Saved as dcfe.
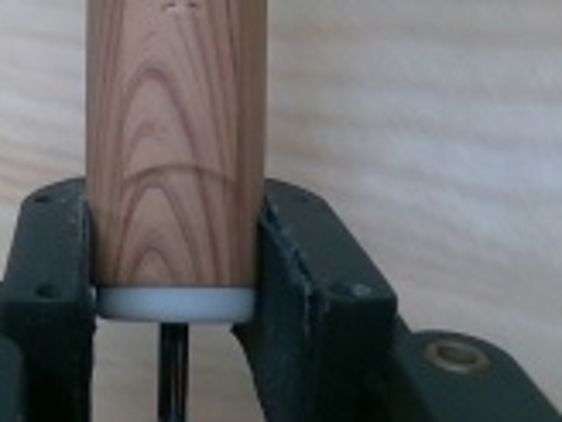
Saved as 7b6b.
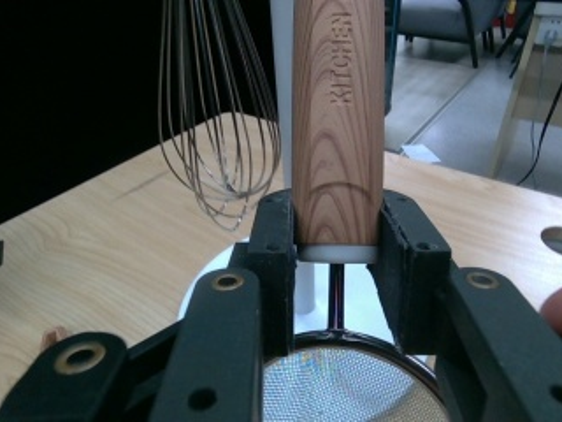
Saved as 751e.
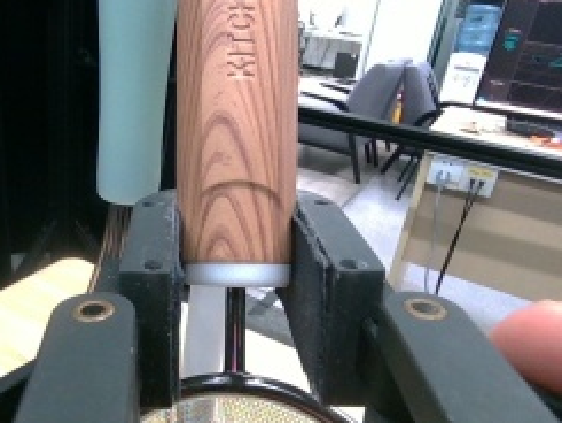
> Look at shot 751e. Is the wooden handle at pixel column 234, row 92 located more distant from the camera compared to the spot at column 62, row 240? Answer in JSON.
{"result": false}
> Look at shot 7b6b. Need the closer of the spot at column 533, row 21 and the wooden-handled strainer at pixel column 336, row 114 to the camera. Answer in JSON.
{"result": "wooden-handled strainer at pixel column 336, row 114"}
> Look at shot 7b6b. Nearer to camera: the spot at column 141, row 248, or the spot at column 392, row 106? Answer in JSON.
{"result": "spot at column 141, row 248"}
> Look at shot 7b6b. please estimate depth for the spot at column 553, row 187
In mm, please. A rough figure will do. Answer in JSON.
{"result_mm": 1584}
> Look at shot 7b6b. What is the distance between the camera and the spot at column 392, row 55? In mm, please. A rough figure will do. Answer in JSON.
{"result_mm": 1980}
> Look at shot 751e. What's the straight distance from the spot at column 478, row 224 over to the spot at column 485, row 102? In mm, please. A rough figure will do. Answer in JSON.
{"result_mm": 418}
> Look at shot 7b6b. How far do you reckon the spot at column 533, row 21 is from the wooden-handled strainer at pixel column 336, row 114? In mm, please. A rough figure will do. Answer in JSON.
{"result_mm": 1470}
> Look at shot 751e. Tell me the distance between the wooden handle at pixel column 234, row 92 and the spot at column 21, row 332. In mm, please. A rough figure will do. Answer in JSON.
{"result_mm": 525}
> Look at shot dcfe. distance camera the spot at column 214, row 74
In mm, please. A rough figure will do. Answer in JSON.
{"result_mm": 94}
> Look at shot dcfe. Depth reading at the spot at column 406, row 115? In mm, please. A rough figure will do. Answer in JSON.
{"result_mm": 148}
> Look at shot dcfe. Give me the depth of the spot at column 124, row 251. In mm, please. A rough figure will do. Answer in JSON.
{"result_mm": 93}
